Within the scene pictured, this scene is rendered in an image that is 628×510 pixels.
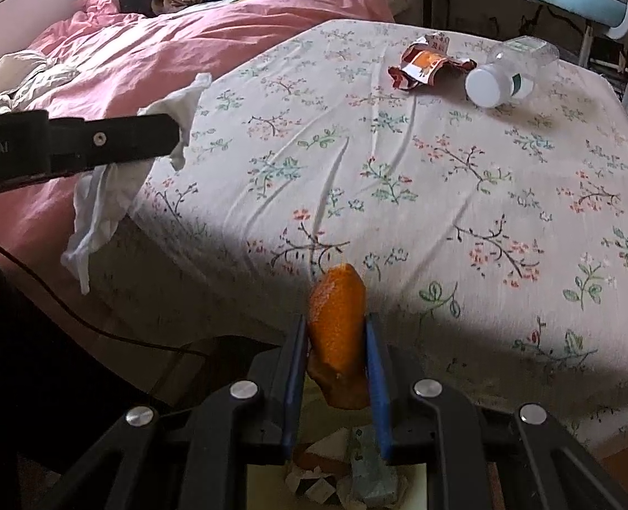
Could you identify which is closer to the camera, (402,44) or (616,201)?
(616,201)

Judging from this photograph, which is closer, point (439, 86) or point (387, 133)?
point (387, 133)

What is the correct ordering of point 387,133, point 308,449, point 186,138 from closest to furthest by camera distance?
point 186,138 → point 387,133 → point 308,449

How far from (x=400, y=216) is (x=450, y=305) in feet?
0.198

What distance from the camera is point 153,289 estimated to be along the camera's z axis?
0.354 meters

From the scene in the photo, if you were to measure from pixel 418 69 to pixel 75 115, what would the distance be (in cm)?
40.2

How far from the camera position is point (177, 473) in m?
0.065

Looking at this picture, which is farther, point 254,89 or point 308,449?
point 308,449

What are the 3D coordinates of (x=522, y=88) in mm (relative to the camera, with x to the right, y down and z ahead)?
(195, -157, 251)

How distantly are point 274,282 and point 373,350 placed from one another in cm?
11.9

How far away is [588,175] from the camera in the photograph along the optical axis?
18.9cm

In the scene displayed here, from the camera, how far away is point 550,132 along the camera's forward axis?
0.767 feet

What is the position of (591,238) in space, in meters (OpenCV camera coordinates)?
(0.167, -0.009, 0.157)

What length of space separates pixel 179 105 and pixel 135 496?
0.136 m

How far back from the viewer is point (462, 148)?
22.8cm

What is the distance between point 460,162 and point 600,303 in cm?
13.5

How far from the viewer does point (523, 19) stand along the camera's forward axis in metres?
1.014

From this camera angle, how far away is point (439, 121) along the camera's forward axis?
0.839 feet

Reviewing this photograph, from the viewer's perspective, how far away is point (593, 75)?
1.039ft

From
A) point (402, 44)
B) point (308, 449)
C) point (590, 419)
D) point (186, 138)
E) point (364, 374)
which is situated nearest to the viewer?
point (364, 374)

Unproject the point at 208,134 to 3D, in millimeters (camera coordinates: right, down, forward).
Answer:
(-94, -105, 278)

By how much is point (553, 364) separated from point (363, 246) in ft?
0.383

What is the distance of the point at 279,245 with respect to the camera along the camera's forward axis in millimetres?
186
